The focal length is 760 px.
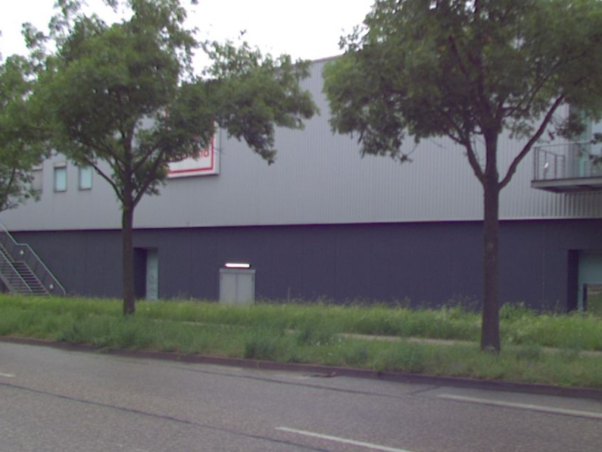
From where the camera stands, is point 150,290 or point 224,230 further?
point 150,290

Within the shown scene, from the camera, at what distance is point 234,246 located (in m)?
36.3

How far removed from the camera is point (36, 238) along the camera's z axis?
47974mm

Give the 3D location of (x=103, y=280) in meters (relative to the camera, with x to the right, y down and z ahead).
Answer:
(-11.23, 3.08, 43.25)

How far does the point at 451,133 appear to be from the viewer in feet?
51.6

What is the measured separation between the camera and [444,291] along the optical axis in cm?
2849

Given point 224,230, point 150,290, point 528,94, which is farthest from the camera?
point 150,290

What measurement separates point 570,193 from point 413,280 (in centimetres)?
713

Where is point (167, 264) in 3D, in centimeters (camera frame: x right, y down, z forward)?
(-694, 195, 3959)

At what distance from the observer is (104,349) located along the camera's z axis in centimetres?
1671

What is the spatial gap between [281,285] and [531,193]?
1244 cm

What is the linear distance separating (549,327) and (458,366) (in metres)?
5.20

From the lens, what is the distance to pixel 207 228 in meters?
37.1

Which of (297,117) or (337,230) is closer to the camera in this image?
(297,117)

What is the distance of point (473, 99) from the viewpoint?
12305 mm

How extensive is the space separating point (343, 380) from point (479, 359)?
2.23m

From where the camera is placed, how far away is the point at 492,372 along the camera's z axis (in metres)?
11.3

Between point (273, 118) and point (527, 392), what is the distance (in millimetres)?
9099

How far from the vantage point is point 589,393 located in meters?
10.2

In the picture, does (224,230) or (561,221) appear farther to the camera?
(224,230)

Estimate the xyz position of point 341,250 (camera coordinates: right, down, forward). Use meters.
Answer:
(1.75, 1.02, 31.86)

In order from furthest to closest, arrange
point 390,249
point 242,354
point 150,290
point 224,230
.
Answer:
point 150,290, point 224,230, point 390,249, point 242,354

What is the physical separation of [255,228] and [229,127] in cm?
1798
